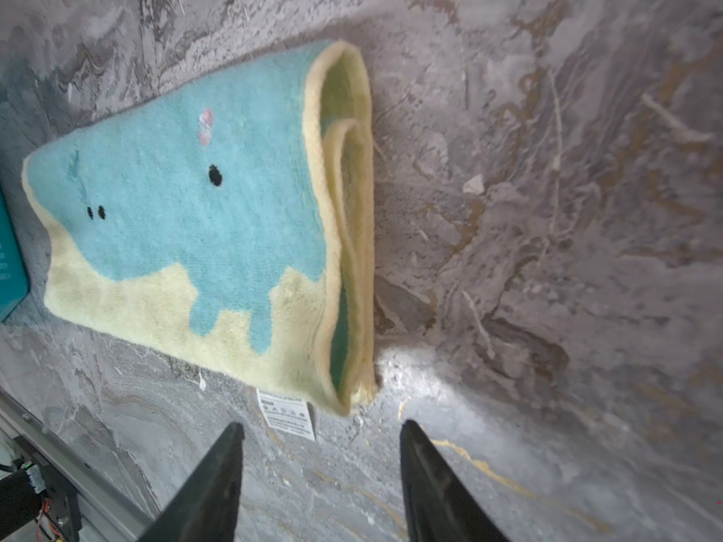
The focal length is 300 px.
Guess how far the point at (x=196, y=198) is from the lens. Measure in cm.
12.9 cm, roughly.
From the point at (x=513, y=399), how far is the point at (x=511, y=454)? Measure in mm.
~19 mm
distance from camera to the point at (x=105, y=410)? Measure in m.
The camera is 0.250 m from the point at (x=105, y=410).
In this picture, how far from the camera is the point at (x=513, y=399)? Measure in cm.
The point at (x=513, y=399) sits about 11.0 cm away.
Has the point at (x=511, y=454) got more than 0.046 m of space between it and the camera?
yes
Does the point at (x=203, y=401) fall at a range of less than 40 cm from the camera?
yes
